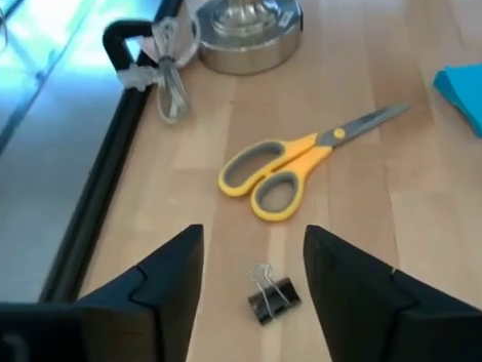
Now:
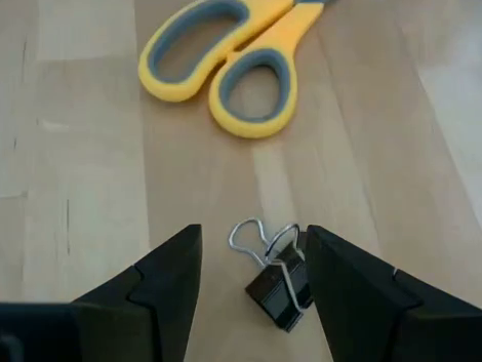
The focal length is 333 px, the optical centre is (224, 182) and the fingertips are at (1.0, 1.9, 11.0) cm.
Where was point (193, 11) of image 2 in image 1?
[254, 148]
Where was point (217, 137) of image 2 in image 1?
[253, 218]
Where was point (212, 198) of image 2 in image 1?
[241, 254]
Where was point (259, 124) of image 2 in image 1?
[274, 214]
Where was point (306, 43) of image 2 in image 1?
[317, 169]
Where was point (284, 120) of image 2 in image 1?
[290, 212]
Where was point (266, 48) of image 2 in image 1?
[288, 171]
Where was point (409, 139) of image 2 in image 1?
[370, 233]
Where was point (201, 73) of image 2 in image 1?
[250, 182]
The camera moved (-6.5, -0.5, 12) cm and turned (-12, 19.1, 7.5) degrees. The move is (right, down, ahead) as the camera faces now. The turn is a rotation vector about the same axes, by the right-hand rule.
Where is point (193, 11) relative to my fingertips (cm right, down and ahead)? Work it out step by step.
Match in image 1: (254, 148)
Lens distortion: small
Without the rotation = (254, 148) rotated by (12, -19.1, -7.5) degrees = (130, 76)
Parallax in y = 76 - 11 = 65 px
Pixels from centre = 76 - 182 = -106 px
Depth = (focal length * move down - pixels from centre * move ahead) / parallax = (333 * (-0.5) - (-106) * 12) / 65 = (-166.5 - (-1272)) / 65 = 1105.5 / 65 = 17.0 cm
Right of the camera = (x - centre x) * depth / focal length = (193 - 224) * 17.0 / 333 = -1.6 cm
Down from the camera = (y - centre y) * depth / focal length = (11 - 182) * 17.0 / 333 = -8.7 cm
From the fingertips = (right, down, depth) - fingertips = (-1.6, -8.7, 17.0) - (1.0, 1.9, 11.0) = (-2.6, -10.6, 6.0) cm
Would closing now pinch that exact spot? no
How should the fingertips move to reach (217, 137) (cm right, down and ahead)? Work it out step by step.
Match in image 1: (253, 218)
Lens distortion: small
Without the rotation = (253, 218) rotated by (12, -19.1, -7.5) degrees = (140, 151)
Parallax in x = 140 - 217 = -77 px
Pixels from centre = 140 - 224 = -84 px
Depth = (focal length * move right - pixels from centre * move ahead) / parallax = (333 * (-6.5) - (-84) * 12) / (-77) = (-2164.5 - (-1008)) / (-77) = -1156.5 / (-77) = 15.0 cm
Right of the camera = (x - centre x) * depth / focal length = (217 - 224) * 15.0 / 333 = -0.3 cm
Down from the camera = (y - centre y) * depth / focal length = (137 - 182) * 15.0 / 333 = -2.0 cm
From the fingertips = (right, down, depth) - fingertips = (-0.3, -2.0, 15.0) - (1.0, 1.9, 11.0) = (-1.3, -3.9, 4.0) cm
Would closing now pinch that exact spot? no
